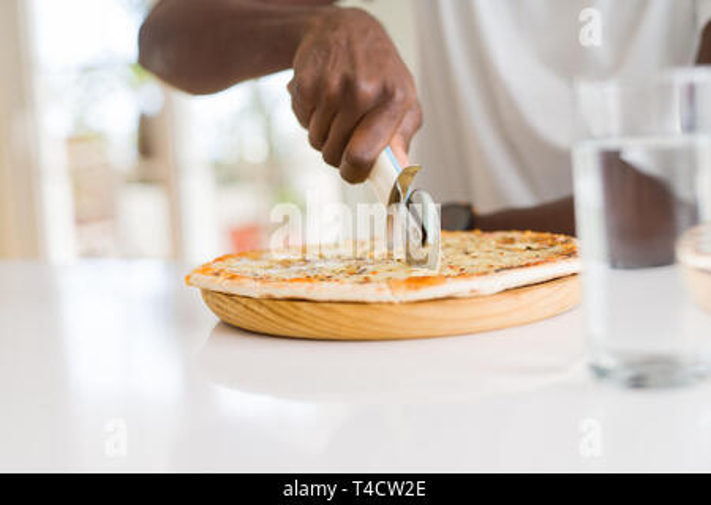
1. What is the length of the wooden serving board at its widest or tallest, whichever is longer in cm? Tell me briefly.
Around 24.4 cm, longest side.
2. Along whichever side is longest, how long is the pizza at (395, 275) in cm? Tell me briefly.
Best guess, 28.5 cm.
3. In the actual world, the pizza cutter at (408, 210) is how far from the pizza at (395, 275) in cm? Tell me briefly.
About 6.0 cm apart.
